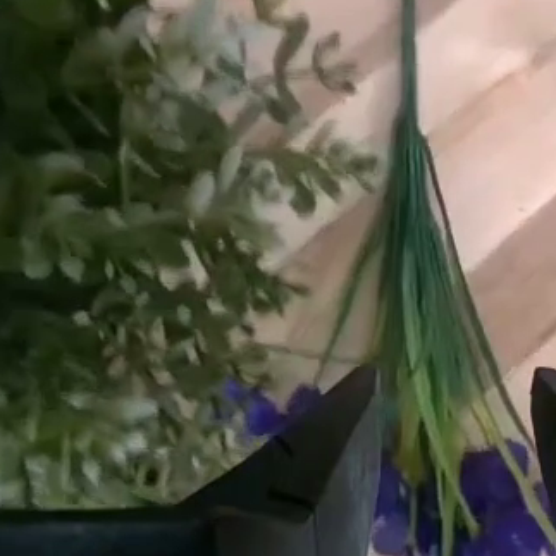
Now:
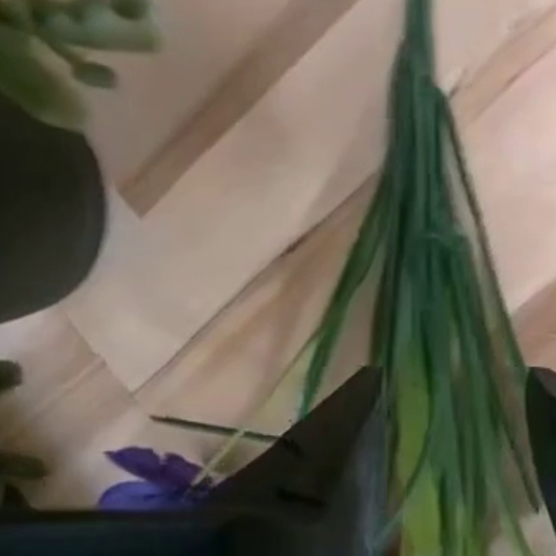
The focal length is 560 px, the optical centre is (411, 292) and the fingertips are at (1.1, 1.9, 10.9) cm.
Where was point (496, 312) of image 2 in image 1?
[456, 272]
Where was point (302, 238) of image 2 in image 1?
[334, 221]
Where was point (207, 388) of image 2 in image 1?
[266, 320]
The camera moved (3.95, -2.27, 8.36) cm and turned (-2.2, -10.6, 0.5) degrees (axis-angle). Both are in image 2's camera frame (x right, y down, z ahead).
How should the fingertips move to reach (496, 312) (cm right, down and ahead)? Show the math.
In image 1: (456, 272)
Lens distortion: small
Corrected for the turn = (456, 272) rotated by (2.2, 10.6, -0.5) degrees = (563, 248)
Shift in x = 563 - 496 = 67 px
Pixels from centre = 563 - 411 = 152 px
Depth = (focal length × move right - pixels from centre × move ahead) / shift = (560 × 3.95 - 152 × 8.36) / 67 = (2212 - 1270.72) / 67 = 941.28 / 67 = 14.0 cm
Right of the camera = (x - centre x) × depth / focal length = (496 - 411) × 14.0 / 560 = 2.1 cm
Down from the camera = (y - centre y) × depth / focal length = (312 - 292) × 14.0 / 560 = 0.5 cm
Offset = (right, down, depth) - fingertips = (2.1, 0.5, 14.0) - (1.1, 1.9, 10.9) = (1.0, -1.4, 3.1) cm
Between the fingers? no
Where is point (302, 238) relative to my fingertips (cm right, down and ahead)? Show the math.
In image 1: (334, 221)
Lens distortion: small
Corrected for the turn = (334, 221) rotated by (2.2, 10.6, -0.5) degrees = (437, 200)
Shift in x = 437 - 302 = 135 px
Pixels from centre = 437 - 411 = 26 px
Depth = (focal length × move right - pixels from centre × move ahead) / shift = (560 × 3.95 - 26 × 8.36) / 135 = (2212 - 217.36) / 135 = 1994.64 / 135 = 14.8 cm
Right of the camera = (x - centre x) × depth / focal length = (302 - 411) × 14.8 / 560 = -2.9 cm
Down from the camera = (y - centre y) × depth / focal length = (238 - 292) × 14.8 / 560 = -1.4 cm
Offset = (right, down, depth) - fingertips = (-2.9, -1.4, 14.8) - (1.1, 1.9, 10.9) = (-4.0, -3.3, 3.9) cm
Between the fingers? no
